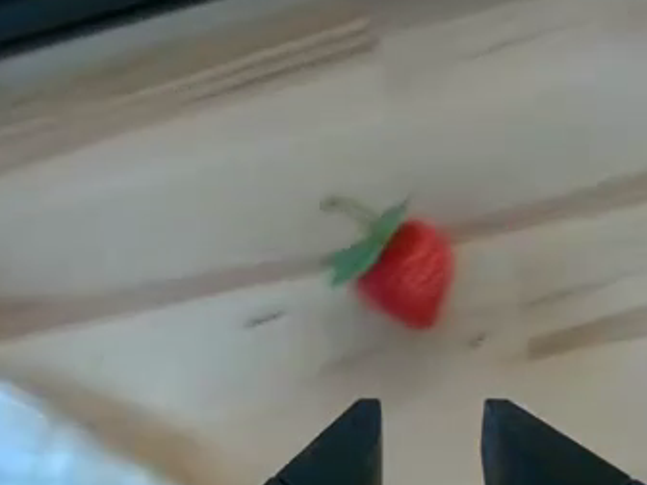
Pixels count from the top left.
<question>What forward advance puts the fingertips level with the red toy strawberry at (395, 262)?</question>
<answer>8.9 centimetres</answer>
